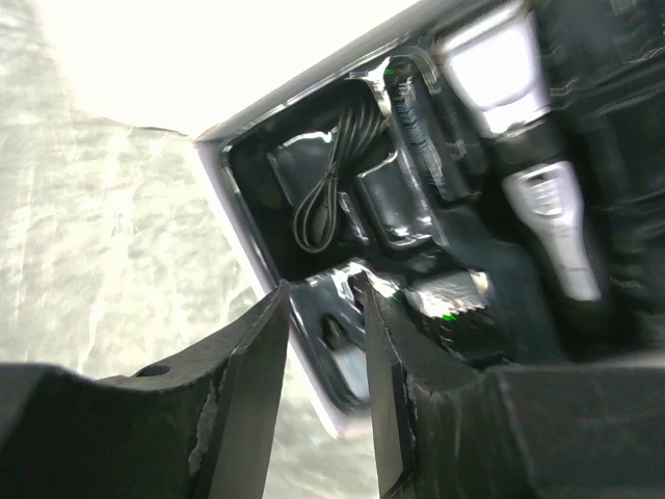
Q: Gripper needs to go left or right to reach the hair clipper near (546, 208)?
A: right
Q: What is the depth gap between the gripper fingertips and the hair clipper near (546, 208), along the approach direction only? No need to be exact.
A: 6 centimeters
